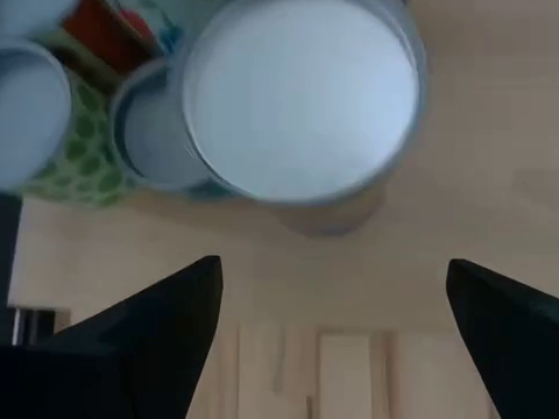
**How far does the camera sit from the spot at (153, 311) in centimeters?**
Approximately 7.2 cm.

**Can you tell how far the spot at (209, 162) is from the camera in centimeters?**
Approximately 10.1 cm.

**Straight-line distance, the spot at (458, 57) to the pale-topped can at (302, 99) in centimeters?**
Approximately 13.8 cm.

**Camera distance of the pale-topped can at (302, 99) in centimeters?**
Approximately 9.6 cm.

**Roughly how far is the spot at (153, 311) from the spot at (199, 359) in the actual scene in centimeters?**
Approximately 2.4 cm.

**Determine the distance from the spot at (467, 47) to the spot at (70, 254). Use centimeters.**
Approximately 23.9 cm.

